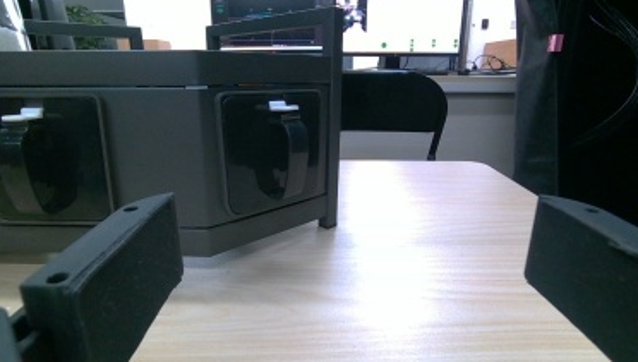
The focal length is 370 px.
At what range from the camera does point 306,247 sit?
26.1 centimetres

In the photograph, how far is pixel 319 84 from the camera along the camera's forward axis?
248mm

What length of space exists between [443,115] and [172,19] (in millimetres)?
3498

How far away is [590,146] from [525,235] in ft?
3.90

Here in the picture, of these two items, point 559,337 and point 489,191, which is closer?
point 559,337

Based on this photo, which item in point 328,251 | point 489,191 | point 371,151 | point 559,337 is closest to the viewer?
point 559,337

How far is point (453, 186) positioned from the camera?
42.4 centimetres

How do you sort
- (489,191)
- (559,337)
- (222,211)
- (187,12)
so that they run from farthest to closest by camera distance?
(187,12), (489,191), (222,211), (559,337)

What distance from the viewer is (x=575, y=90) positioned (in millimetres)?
1222

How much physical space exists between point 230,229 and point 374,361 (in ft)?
0.36

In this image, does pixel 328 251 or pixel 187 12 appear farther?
pixel 187 12

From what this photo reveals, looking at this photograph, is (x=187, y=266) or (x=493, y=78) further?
(x=493, y=78)

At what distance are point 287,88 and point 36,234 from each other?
0.18 meters

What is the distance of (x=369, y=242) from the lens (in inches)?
10.67

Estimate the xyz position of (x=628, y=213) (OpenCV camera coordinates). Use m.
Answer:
(1.010, 0.106, 1.210)

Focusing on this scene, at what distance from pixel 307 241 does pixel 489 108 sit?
1.47 m

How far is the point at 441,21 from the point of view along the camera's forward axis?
174.3 centimetres

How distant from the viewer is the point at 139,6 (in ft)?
12.17

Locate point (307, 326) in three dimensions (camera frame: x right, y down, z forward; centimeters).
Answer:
(-0.5, 7.0, 17.8)

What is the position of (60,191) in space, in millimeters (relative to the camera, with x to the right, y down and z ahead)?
(-146, 6, 209)

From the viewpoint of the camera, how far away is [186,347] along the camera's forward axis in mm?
163

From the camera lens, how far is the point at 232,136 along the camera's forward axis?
0.21 m

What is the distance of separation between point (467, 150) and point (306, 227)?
1441mm
